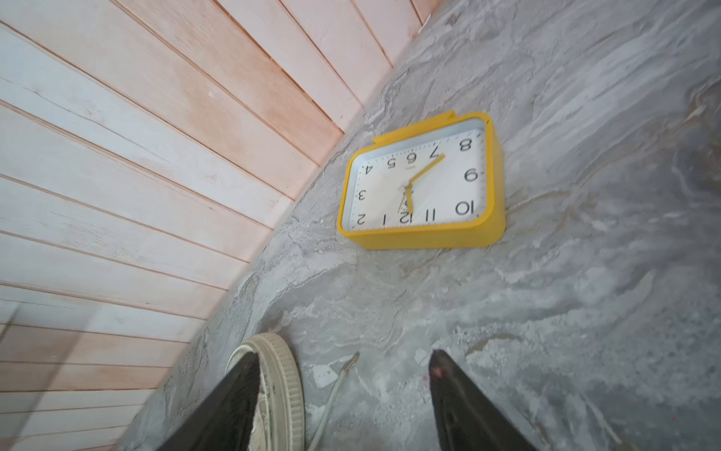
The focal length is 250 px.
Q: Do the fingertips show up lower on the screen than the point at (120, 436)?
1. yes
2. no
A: 2.
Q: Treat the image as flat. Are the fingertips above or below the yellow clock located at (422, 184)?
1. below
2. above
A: 1.
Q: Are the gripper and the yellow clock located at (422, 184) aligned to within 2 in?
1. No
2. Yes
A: 1.
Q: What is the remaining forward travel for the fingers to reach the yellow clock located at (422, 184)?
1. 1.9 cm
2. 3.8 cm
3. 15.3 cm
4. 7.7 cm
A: 3.
